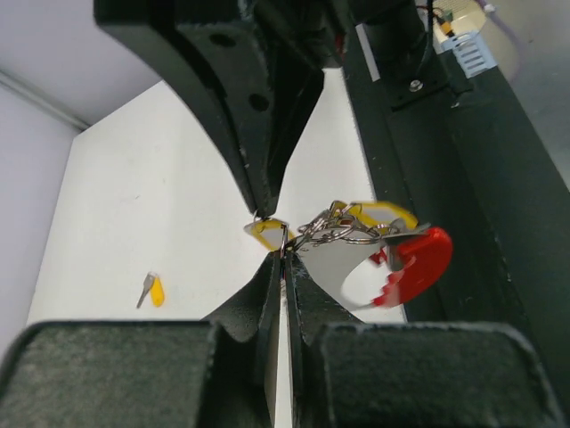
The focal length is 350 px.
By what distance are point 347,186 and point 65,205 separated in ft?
2.156

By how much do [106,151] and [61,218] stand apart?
0.572ft

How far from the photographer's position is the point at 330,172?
438 millimetres

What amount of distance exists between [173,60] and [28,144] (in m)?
0.861

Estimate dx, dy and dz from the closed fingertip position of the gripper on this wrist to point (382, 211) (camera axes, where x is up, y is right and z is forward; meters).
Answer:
(0.021, 0.047, 0.018)

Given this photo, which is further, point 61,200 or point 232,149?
point 61,200

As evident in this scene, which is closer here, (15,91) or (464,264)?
(464,264)

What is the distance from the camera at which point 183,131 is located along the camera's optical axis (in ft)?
2.094

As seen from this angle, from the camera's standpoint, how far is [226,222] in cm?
49.7

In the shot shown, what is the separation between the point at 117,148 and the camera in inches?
29.18

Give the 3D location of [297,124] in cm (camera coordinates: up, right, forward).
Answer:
(5.0, 0.5, 18.3)

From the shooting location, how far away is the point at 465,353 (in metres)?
0.032

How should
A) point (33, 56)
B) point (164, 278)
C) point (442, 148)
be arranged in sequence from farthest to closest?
point (33, 56)
point (164, 278)
point (442, 148)

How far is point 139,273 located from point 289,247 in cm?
47.0

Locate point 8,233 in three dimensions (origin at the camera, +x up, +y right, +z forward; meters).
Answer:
(-0.027, -0.552, 0.685)

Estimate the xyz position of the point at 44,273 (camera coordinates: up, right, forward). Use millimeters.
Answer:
(-108, -492, 700)

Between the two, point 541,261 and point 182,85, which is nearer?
point 182,85

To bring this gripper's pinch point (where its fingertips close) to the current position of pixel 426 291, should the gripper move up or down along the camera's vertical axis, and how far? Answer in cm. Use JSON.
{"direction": "down", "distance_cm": 5.1}

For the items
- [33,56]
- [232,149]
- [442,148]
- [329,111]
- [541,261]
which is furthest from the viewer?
[33,56]

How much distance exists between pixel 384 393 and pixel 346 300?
0.336 m

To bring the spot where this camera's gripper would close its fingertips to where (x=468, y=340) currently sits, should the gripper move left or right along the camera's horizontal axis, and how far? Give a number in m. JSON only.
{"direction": "right", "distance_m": 0.019}

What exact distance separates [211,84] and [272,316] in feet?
0.303

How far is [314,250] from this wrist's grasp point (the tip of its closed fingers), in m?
0.016

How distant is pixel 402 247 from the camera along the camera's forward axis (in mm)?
165

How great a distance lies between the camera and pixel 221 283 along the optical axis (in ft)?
1.506

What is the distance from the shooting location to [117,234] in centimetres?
62.2

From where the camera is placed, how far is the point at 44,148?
2.641ft
